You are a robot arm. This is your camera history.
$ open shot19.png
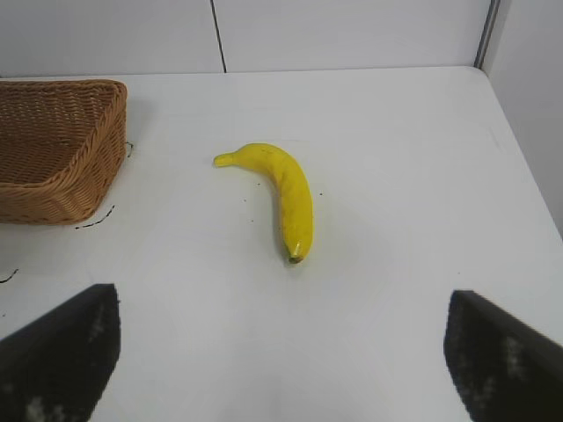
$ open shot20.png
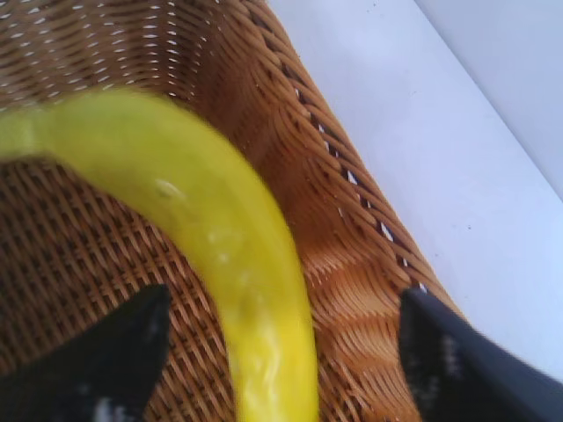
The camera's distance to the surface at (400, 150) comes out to 27.8 cm.
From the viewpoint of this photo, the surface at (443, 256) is 27.1 cm away.
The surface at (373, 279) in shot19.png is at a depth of 41.8 cm.
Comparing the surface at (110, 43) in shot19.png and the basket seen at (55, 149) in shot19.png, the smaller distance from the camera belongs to the basket seen at (55, 149) in shot19.png.
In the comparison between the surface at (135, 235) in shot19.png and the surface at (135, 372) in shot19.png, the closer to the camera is the surface at (135, 372) in shot19.png.
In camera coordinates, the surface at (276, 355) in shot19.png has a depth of 36.8 cm.
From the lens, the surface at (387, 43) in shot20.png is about 29.3 cm away.
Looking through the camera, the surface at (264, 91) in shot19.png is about 66.5 cm away.
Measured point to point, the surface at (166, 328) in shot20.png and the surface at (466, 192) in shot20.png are 23.5 cm apart.
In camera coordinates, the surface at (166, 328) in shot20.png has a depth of 10.0 cm.
